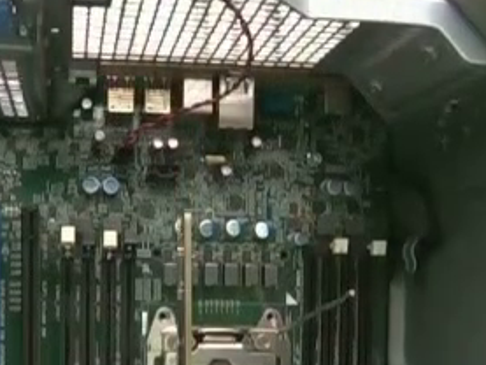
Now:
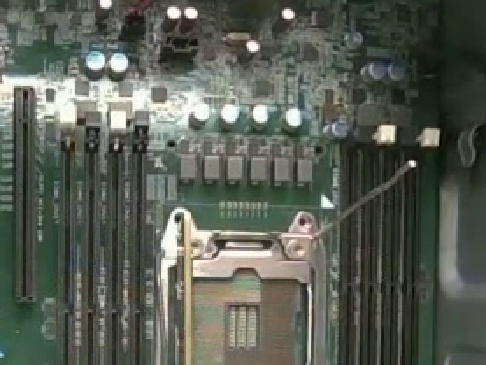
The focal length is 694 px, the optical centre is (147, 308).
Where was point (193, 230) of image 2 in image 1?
[177, 325]
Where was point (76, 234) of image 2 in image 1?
[74, 330]
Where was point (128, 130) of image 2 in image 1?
[119, 244]
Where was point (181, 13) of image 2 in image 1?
[164, 143]
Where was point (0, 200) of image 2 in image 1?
[10, 302]
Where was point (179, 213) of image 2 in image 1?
[163, 311]
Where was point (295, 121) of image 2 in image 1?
[263, 233]
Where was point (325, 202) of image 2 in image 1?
[289, 299]
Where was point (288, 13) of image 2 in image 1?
[257, 141]
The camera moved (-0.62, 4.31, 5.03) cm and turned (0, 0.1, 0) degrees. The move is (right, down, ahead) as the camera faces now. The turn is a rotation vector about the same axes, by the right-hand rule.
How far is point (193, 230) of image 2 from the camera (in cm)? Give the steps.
Same point in image 1: (177, 325)
Lens distortion: small
With the camera's turn undone = (177, 325) rotated by (0, -0.1, 0) degrees = (176, 325)
Shift in y = 325 - 230 = 95 px
Pixels from centre = 325 - 308 = 17 px
Depth = (focal length * move down - pixels from centre * move ahead) / shift = (694 * 4.31 - 17 * 5.03) / 95 = (2991.14 - 85.51) / 95 = 2905.63 / 95 = 30.6 cm
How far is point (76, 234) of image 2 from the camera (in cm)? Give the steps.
Same point in image 1: (74, 330)
Lens distortion: small
With the camera's turn undone = (74, 330) rotated by (0, -0.1, 0) degrees = (73, 330)
Shift in y = 330 - 234 = 96 px
Pixels from centre = 330 - 308 = 22 px
Depth = (focal length * move down - pixels from centre * move ahead) / shift = (694 * 4.31 - 22 * 5.03) / 96 = (2991.14 - 110.66) / 96 = 2880.48 / 96 = 30.0 cm
